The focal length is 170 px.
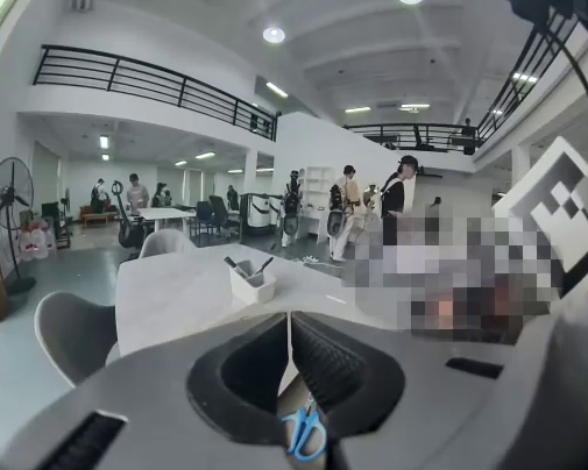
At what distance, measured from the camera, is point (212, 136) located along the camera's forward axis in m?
3.330

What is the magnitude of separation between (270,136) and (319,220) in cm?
300.9

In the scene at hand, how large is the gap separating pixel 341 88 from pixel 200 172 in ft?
20.579

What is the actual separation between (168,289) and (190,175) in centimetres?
690.5

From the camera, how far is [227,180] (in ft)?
21.921

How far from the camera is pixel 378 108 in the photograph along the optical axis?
18.825ft

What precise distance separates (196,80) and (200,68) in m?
0.454

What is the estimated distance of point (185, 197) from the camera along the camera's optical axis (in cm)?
599.5

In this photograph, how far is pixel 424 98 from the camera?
14.313 feet

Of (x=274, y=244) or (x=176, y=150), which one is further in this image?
(x=176, y=150)

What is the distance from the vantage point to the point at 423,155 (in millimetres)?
3705

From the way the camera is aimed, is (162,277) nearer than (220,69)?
Yes

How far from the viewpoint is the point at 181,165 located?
5591 millimetres

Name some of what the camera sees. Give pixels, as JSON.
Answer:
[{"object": "scissors", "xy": [304, 431]}]

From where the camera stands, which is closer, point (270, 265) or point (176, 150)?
point (270, 265)

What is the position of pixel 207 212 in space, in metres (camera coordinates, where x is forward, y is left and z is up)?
(3.256, 1.724, 0.442)

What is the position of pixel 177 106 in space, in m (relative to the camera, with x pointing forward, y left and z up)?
(2.610, 2.367, 2.609)

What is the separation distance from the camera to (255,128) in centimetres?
434.7
